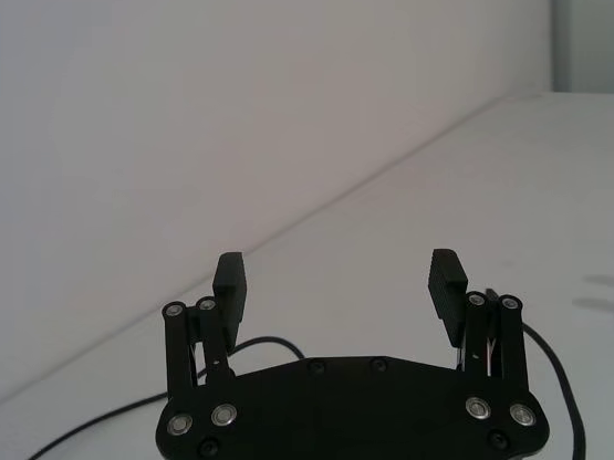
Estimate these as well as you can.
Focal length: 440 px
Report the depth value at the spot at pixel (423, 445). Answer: 3.8 inches
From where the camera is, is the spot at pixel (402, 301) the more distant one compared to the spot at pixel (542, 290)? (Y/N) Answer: Y
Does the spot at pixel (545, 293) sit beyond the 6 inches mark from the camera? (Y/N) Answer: Y
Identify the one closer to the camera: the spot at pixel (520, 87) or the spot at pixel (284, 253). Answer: the spot at pixel (284, 253)
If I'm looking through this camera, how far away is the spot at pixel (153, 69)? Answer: 17.3 inches
